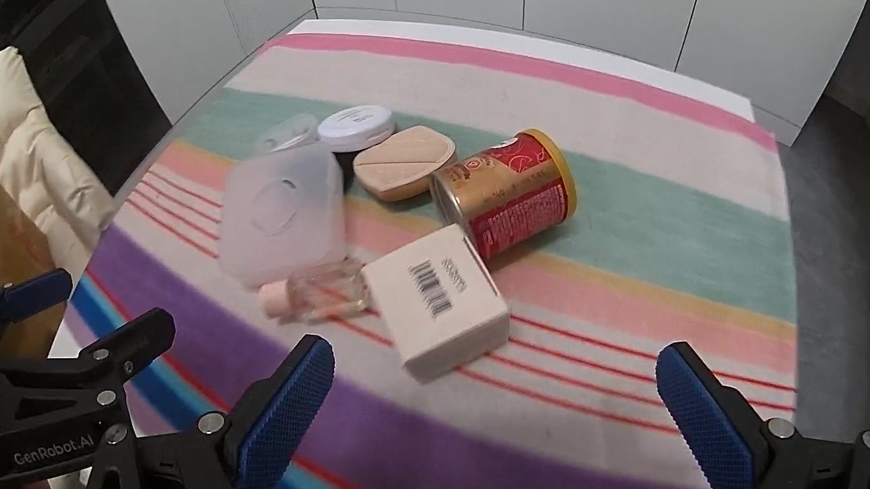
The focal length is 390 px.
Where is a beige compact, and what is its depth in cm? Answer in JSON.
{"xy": [396, 169], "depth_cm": 23.4}
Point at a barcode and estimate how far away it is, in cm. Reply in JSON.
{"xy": [427, 283], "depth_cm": 16.5}
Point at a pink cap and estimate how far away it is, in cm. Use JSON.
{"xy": [272, 295], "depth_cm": 18.5}
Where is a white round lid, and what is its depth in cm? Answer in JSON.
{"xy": [354, 129], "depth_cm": 24.7}
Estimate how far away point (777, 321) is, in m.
0.19
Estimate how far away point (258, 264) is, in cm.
19.3
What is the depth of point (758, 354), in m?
0.18
